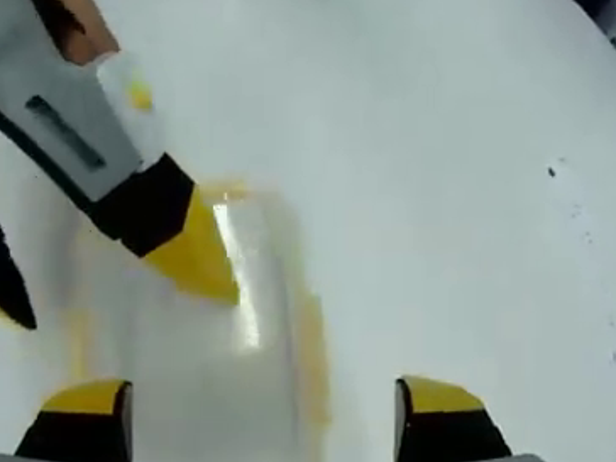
Query: What is the distance between the camera and the yellow latches at pixel (313,357)? (in centimetres) Just the number.
Result: 22.1
Query: What is the distance between the camera and the point at (351,209)? (in centimetres) Just the number.
Result: 26.4
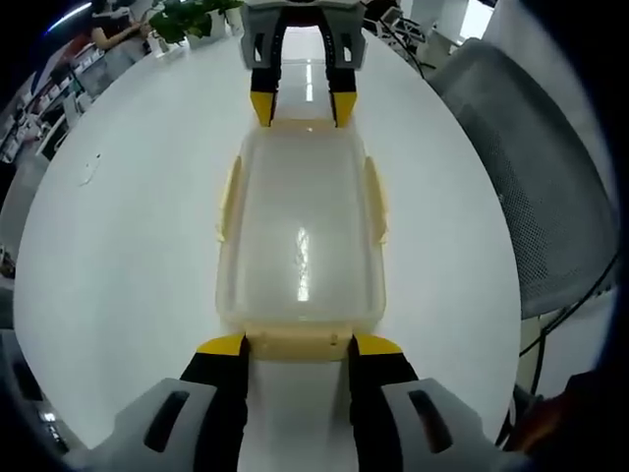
Query: What is the distance between the camera and the point at (428,181)? (in centimetres) Just the number.
Result: 16.8
Query: What is the distance between the camera and the point at (219,278)? (in centimetres) Just the number.
Result: 13.4
